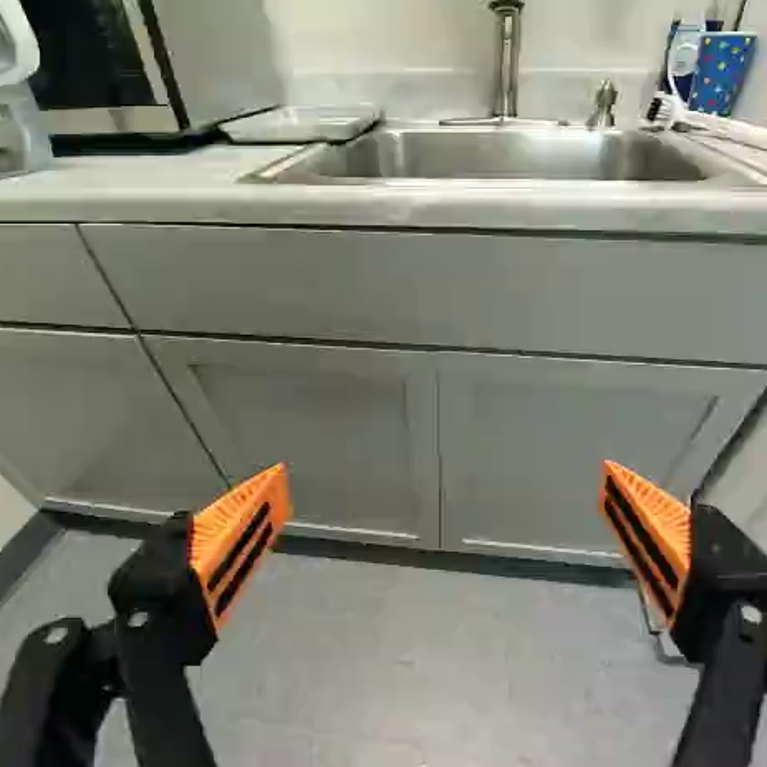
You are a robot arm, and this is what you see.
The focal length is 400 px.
To end up at the blue dotted cup @ 726,53, should the microwave @ 148,53 be nudged left or right? -> right
Looking at the gripper camera image, is the blue dotted cup @ 726,53 wider than 14 cm? -> no
